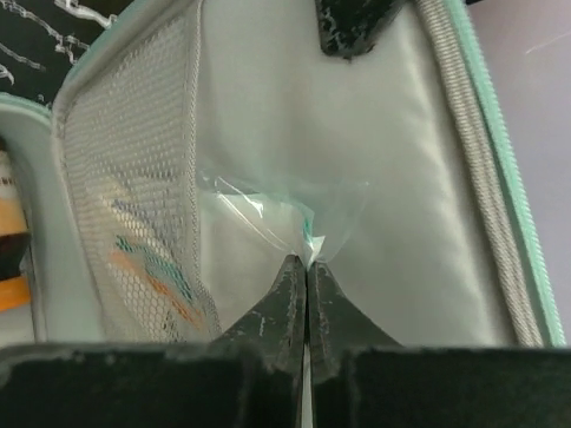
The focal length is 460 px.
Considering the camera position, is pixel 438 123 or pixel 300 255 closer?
pixel 438 123

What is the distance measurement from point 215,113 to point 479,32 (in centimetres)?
52.9

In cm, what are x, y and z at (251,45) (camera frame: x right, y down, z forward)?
(-1.0, -5.2, 14.2)

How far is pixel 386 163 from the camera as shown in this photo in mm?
123

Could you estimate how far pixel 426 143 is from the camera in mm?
115

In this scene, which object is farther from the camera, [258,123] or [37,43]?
[37,43]

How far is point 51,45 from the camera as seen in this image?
0.355 metres

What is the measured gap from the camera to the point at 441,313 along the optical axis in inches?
4.87

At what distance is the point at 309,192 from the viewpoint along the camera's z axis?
0.144 meters

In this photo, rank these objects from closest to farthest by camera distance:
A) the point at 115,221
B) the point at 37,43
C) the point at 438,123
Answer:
the point at 438,123 < the point at 115,221 < the point at 37,43

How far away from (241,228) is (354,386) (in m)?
0.130

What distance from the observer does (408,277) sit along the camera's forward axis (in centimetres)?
12.8

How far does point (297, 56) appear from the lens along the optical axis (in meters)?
0.133

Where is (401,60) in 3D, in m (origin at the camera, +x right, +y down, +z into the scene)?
(0.029, -0.039, 0.114)

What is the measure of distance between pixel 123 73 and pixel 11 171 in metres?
0.134

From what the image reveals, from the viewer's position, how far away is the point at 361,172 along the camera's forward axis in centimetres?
12.9

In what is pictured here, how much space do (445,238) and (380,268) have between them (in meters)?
0.023

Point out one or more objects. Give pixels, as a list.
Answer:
- mesh pocket [138, 158]
- clear plastic packet [287, 211]
